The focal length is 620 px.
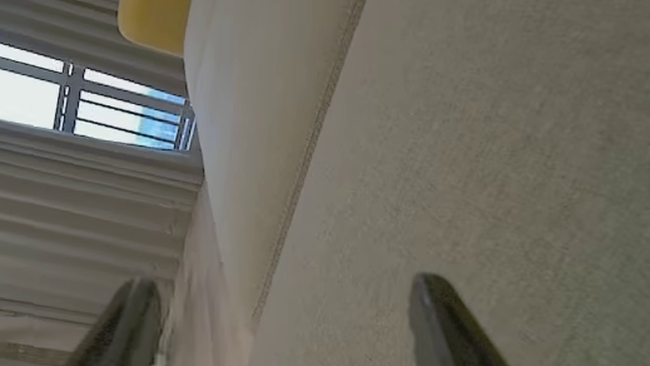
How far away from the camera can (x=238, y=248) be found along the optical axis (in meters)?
0.704

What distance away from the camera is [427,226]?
238 mm

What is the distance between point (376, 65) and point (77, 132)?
12.570 feet

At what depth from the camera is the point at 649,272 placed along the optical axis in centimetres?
14.9

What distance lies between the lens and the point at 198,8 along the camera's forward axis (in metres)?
2.151

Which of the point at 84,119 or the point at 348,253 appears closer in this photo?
the point at 348,253

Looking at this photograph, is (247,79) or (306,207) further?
(247,79)

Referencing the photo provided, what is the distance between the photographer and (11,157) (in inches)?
144.27

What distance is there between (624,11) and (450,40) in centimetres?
9.3

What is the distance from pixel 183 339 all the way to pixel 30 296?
1454mm

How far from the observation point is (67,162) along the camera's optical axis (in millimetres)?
3746

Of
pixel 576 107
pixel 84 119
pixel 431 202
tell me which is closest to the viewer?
pixel 576 107

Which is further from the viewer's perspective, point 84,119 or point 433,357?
point 84,119

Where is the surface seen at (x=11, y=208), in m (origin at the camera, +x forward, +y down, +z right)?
(3.747, 0.156, -1.976)

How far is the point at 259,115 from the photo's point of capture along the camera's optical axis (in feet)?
2.320

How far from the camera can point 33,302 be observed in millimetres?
3942

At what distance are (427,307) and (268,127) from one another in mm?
593

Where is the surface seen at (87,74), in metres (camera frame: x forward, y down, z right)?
(3.731, -0.660, -1.451)

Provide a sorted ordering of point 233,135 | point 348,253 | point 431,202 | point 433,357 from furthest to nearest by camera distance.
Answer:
point 233,135 > point 348,253 > point 431,202 > point 433,357

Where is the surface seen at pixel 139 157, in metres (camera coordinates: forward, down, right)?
(3.827, -0.162, -1.166)

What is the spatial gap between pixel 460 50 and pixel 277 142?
41.1cm

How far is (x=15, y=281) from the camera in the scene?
12.731 ft

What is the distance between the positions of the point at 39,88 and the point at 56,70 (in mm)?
155
